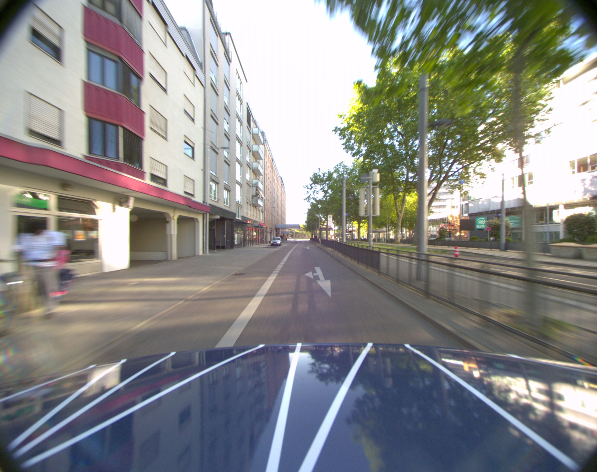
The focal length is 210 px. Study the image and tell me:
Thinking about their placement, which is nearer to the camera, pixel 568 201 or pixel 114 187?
pixel 114 187

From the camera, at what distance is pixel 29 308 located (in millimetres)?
3832

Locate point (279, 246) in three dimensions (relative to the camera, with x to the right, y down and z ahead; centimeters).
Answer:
(-314, 132, 3306)

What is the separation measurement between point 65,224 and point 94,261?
5.37ft

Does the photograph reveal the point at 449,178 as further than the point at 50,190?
Yes

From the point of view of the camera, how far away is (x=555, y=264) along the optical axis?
415 inches

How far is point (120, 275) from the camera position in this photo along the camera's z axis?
8584 millimetres

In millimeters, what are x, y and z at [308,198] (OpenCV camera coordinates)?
(1242, -5324, 28009)

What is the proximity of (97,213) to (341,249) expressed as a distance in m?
12.7

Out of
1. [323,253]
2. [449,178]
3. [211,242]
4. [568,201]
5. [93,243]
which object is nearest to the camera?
[93,243]

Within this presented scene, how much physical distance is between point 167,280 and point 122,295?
1.91 m

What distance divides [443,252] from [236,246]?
71.1 ft

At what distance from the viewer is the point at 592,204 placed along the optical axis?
30.6 meters

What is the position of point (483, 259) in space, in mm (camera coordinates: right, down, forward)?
(12079, 1404, 13808)

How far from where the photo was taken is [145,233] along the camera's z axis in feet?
54.8

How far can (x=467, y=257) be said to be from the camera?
15.1 meters

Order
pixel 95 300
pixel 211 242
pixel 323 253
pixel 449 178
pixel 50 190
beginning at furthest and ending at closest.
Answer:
1. pixel 449 178
2. pixel 211 242
3. pixel 323 253
4. pixel 50 190
5. pixel 95 300

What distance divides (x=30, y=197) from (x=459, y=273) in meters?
15.7

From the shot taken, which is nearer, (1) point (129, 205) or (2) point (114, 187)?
(2) point (114, 187)

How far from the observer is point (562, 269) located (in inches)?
383

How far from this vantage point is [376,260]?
7613 millimetres

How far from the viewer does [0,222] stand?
5.60 metres

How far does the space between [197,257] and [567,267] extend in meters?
21.1
